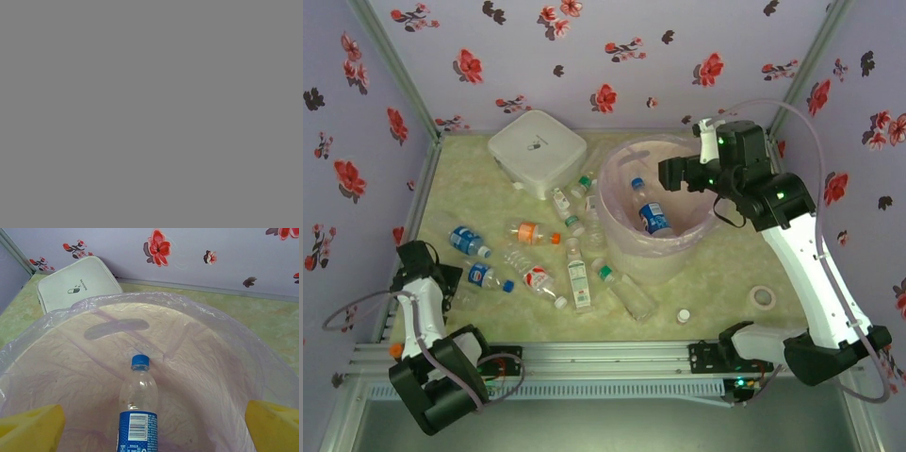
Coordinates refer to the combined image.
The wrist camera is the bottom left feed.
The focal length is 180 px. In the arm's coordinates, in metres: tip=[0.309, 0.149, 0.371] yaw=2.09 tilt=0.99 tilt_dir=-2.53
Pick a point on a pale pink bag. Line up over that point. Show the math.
Pale pink bag: at (224, 349)
Spot straight below the gripper: (178, 442)
Gap right in the picture: about 0.063 m
Gap up in the picture: about 0.069 m
Picture right, in the arm's axes = (cos(yaw), sin(yaw)) = (cos(2.09), sin(2.09)) = (-0.496, 0.868)
Picture up, in the arm's axes = (-sin(yaw), cos(yaw)) = (-0.868, -0.496)
Move = gap right * picture right + gap up * picture up = 0.063 * (-0.496, 0.868) + 0.069 * (-0.868, -0.496) = (-0.091, 0.020) m
New position = tip + move = (0.309, 0.149) + (-0.091, 0.020) = (0.218, 0.169) m
Distance to move = sqrt((-0.091)^2 + 0.020^2) = 0.093 m
Lined up already (within 0.02 m)? 0.093 >= 0.02, so no
